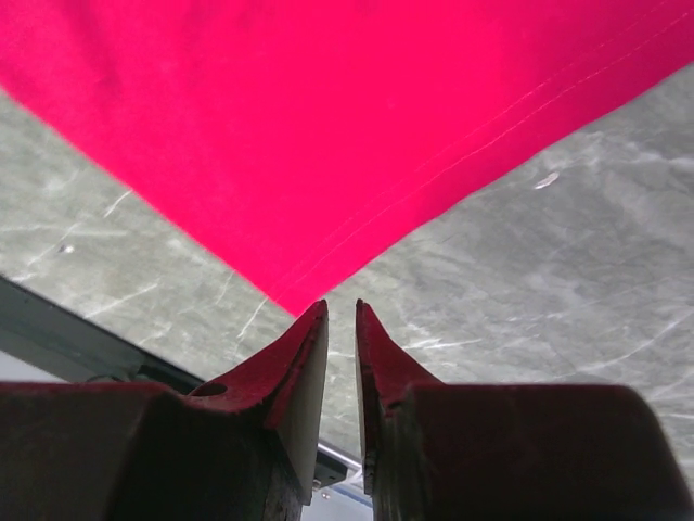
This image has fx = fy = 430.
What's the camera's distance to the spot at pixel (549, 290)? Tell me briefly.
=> Close to 19.5 centimeters.
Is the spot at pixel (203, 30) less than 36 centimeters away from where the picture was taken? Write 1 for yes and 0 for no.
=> 1
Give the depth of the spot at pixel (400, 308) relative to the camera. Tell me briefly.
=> It's roughly 22.5 centimeters from the lens.
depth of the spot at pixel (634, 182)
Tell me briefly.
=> Approximately 15.2 centimeters.
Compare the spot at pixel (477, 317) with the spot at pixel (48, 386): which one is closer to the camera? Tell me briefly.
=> Pretty sure it's the spot at pixel (48, 386).
